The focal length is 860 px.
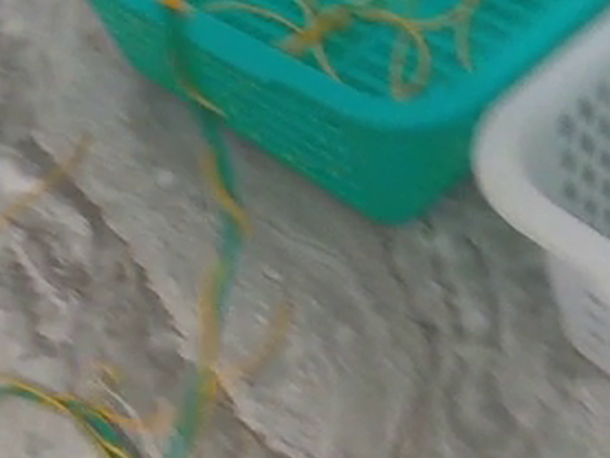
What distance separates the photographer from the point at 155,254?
392mm

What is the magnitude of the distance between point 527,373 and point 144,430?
149 millimetres

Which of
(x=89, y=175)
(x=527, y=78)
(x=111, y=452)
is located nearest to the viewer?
(x=527, y=78)

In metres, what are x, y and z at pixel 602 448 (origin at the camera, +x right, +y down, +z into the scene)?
(0.104, 0.078, 0.325)

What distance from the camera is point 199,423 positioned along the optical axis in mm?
336

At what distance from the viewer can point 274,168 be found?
422 millimetres

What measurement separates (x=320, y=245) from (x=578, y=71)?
0.451 feet

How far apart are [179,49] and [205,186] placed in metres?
0.096

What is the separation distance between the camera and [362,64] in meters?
0.456

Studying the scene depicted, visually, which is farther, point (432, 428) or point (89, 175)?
point (89, 175)

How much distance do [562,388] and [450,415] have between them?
0.043 m

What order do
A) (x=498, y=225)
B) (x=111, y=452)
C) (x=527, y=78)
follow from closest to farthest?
(x=527, y=78)
(x=111, y=452)
(x=498, y=225)

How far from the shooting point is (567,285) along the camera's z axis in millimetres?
301

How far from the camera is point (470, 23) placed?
18.58 inches

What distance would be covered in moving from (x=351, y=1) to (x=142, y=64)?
0.407 feet

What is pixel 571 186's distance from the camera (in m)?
0.317

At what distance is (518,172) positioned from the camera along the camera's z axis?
0.269 m

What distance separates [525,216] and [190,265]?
17.2 cm

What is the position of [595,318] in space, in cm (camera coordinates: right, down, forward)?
(9.4, 2.9, 30.2)

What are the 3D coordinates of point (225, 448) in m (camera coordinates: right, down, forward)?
(-0.031, 0.084, 0.329)

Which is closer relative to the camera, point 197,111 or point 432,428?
point 432,428

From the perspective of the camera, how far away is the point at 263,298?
1.224ft

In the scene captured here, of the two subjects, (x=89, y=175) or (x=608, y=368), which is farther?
(x=89, y=175)
